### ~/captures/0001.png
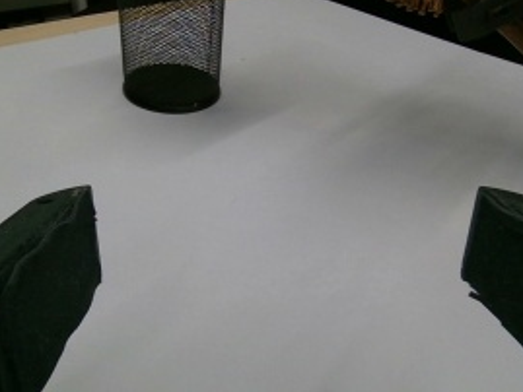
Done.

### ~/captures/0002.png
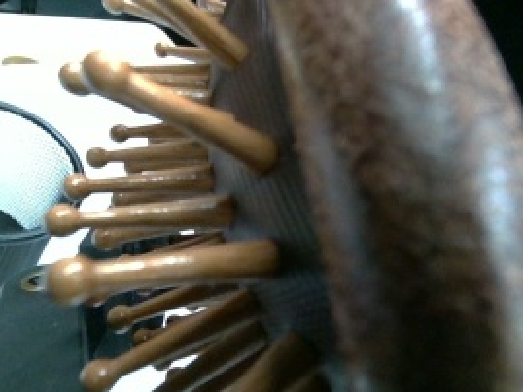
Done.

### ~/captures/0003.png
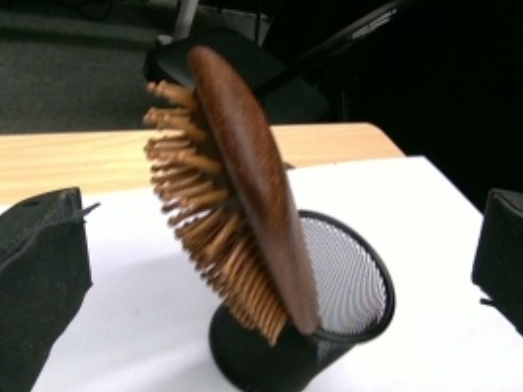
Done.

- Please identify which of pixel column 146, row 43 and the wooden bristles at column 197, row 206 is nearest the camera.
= wooden bristles at column 197, row 206
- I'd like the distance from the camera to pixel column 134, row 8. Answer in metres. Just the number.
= 1.967
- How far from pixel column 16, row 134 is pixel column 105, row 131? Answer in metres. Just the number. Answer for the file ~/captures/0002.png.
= 0.166
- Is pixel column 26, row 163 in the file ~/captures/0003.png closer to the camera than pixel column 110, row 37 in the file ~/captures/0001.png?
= Yep
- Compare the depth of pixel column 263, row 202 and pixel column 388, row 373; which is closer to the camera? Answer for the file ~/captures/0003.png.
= pixel column 263, row 202
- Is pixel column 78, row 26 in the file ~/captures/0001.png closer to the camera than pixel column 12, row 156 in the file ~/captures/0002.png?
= Nope
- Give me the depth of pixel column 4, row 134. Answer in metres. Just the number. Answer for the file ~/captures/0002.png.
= 0.236
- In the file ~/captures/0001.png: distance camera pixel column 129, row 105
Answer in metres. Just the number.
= 0.340
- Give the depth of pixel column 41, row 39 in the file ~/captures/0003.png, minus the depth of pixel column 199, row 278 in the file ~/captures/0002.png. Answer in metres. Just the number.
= 1.460
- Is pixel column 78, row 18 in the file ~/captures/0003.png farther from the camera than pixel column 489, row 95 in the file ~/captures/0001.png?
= Yep
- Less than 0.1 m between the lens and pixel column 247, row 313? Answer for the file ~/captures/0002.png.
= Yep
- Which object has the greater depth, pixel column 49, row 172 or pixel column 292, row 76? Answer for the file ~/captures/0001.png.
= pixel column 292, row 76
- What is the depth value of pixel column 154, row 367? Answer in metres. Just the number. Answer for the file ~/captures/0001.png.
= 0.176
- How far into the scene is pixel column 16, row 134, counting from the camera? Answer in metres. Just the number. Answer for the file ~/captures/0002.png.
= 0.237
